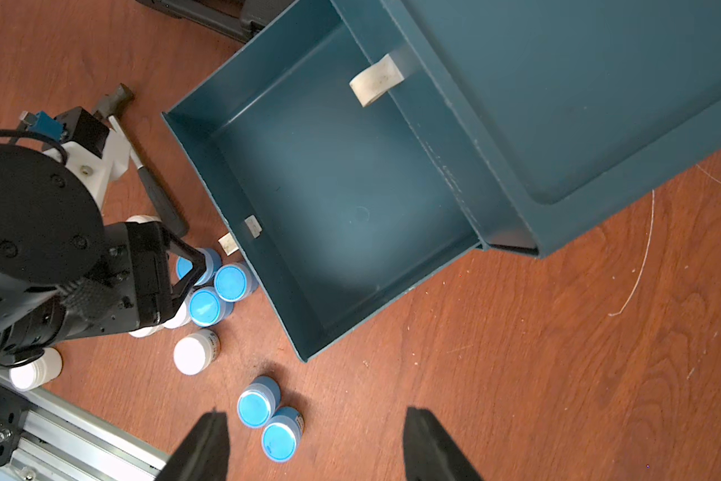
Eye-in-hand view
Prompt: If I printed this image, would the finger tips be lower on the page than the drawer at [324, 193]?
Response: Yes.

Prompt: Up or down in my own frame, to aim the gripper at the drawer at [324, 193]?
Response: Down.

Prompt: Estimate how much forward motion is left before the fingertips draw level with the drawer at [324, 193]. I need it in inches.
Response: 9.8 inches.

